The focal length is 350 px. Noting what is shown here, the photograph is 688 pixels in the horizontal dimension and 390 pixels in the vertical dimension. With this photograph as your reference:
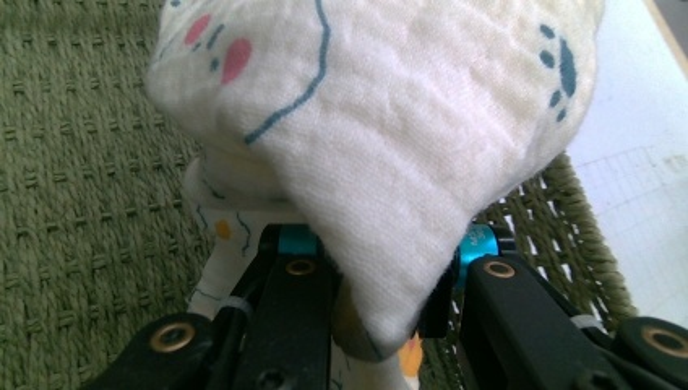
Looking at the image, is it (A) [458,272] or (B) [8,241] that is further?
(B) [8,241]

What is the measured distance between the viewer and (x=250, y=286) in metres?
0.074

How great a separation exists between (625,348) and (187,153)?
7.73 inches

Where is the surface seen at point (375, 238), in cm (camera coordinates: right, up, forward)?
(0.6, -0.8, 6.2)

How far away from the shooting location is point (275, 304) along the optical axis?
6.3 centimetres

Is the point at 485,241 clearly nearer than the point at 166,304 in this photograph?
Yes

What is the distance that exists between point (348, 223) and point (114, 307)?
0.153 metres

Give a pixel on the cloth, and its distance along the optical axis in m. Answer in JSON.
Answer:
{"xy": [390, 138], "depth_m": 0.065}

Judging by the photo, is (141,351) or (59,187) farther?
(59,187)

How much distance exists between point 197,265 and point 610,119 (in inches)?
17.24

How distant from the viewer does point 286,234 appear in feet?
0.275

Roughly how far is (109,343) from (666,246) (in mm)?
475

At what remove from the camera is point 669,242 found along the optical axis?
0.359m

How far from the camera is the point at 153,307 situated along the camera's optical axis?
167 mm

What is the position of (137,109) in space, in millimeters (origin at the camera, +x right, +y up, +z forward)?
(-113, 47, 191)

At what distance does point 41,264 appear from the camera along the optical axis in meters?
0.157

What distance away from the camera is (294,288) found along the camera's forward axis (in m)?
0.067

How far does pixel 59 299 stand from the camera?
0.155 metres
